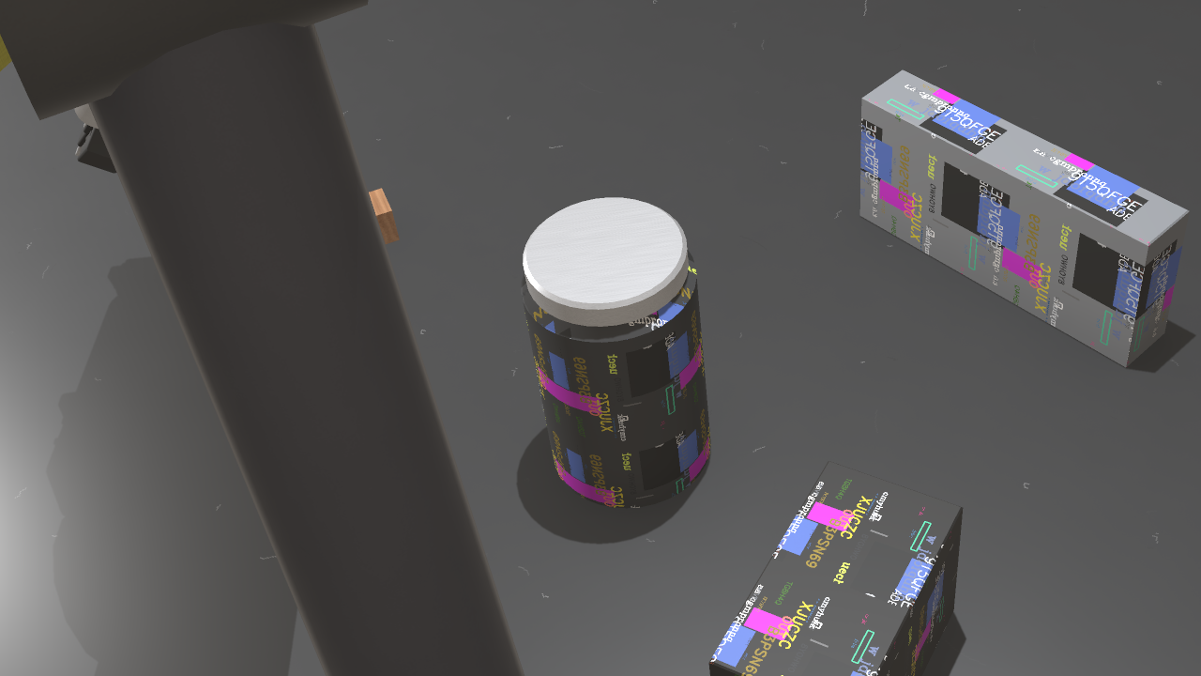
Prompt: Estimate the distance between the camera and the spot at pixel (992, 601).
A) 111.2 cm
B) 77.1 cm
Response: B

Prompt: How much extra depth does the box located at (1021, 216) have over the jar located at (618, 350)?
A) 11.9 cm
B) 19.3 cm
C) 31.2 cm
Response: A

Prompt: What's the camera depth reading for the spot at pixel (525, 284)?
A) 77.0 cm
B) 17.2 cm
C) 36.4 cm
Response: A

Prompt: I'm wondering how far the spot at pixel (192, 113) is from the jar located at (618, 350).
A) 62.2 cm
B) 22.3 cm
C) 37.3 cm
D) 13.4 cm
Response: C

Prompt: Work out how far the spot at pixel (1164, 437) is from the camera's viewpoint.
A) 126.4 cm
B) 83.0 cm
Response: B

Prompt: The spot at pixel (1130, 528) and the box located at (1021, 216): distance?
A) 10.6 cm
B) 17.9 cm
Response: B

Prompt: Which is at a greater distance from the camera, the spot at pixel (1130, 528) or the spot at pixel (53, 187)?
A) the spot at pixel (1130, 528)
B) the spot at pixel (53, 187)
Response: B

